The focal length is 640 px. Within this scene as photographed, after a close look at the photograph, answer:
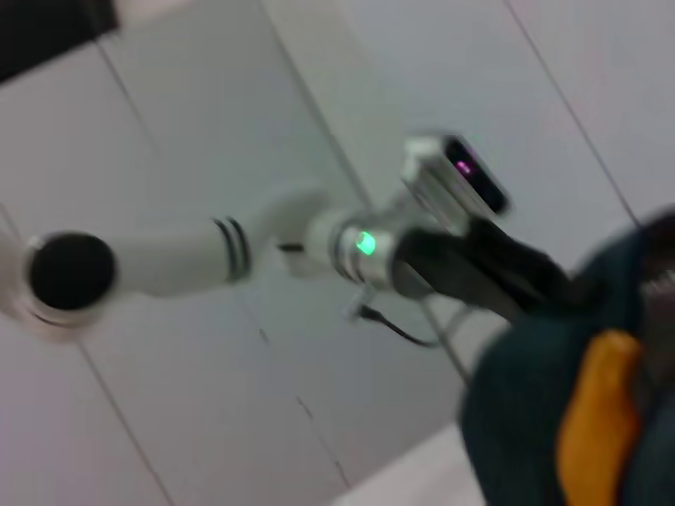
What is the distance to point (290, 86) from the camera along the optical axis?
1.563 metres

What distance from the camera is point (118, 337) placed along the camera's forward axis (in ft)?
4.932

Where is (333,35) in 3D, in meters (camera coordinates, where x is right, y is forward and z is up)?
(-0.021, 1.247, 0.429)

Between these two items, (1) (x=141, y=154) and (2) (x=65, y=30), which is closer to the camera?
(1) (x=141, y=154)

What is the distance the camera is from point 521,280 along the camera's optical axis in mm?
341

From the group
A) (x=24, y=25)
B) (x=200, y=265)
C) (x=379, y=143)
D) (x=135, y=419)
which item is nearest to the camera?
(x=200, y=265)

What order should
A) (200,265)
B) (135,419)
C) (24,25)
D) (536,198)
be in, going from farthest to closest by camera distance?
(24,25), (135,419), (536,198), (200,265)

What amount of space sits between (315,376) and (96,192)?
2.233ft

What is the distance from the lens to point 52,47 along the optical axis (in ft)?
13.134

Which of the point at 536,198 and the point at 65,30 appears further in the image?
the point at 65,30

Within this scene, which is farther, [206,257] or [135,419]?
[135,419]

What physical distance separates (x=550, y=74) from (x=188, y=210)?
1.008 metres

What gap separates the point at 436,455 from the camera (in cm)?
79.3

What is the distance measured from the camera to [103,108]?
5.073ft

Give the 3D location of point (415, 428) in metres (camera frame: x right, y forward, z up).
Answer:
(0.168, 1.528, -0.413)

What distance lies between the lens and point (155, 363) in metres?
1.504

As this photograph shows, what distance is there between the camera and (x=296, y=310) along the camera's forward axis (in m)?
1.531

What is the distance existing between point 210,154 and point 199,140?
42mm

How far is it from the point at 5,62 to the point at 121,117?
302.9 centimetres

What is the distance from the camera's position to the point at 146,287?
48.7 centimetres

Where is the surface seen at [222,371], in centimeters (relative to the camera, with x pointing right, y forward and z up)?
(-28.9, 151.0, -27.4)

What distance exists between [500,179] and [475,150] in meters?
0.060

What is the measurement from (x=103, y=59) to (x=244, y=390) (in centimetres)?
86.8
